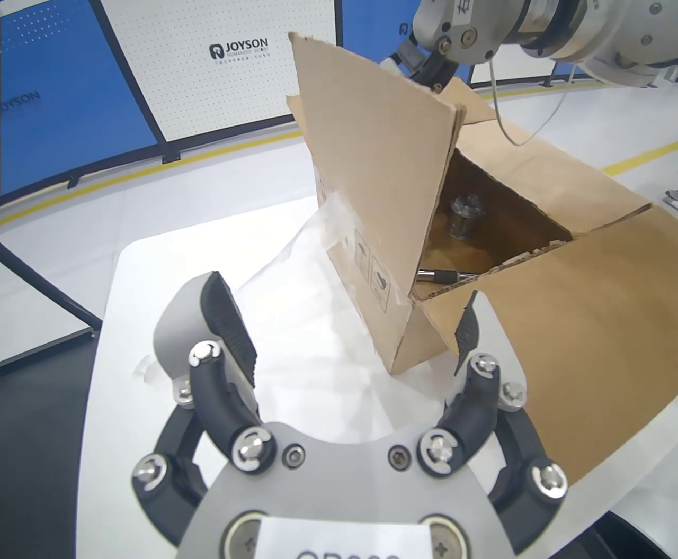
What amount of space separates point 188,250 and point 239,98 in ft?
6.559

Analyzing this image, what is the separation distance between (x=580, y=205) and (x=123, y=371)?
569mm

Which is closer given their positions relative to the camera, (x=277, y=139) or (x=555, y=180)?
(x=555, y=180)

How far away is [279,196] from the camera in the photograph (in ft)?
5.128

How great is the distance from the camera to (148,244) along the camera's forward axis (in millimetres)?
452

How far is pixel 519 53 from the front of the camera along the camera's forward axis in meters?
2.474

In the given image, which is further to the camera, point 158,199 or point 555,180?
point 158,199

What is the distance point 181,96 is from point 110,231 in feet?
3.510

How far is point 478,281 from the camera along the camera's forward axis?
18.2cm

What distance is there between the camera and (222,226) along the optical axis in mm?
479

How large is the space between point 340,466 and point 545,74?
4.420m

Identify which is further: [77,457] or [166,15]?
[166,15]

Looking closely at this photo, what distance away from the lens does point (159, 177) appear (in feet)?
5.807

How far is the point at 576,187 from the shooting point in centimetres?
26.5

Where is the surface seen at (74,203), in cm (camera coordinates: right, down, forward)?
(-187.1, -52.3, 162.4)

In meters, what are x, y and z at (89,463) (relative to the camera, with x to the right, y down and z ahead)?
(-0.279, 0.201, 0.248)

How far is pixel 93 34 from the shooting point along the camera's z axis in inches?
50.38
